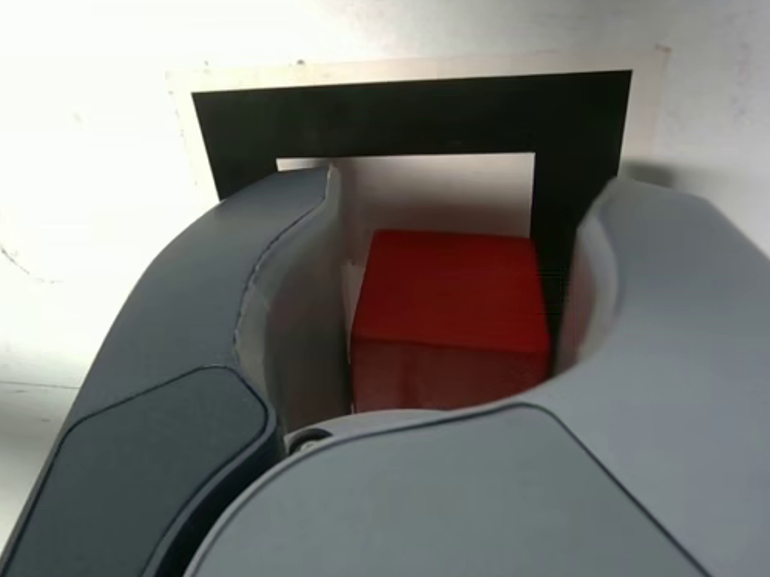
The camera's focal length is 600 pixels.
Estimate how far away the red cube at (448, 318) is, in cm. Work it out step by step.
Real size ~ 3.9 cm
Endpoints: (354, 321), (544, 315)
Size in pixels = sqrt((544 - 354)**2 + (321 - 315)**2) = 190 px
Distance from the camera = focal length * real size / size in pixels = 600 * 3.9 / 190 = 12.3 cm
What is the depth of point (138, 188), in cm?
16.4
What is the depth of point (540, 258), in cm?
15.1
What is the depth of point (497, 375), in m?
0.121
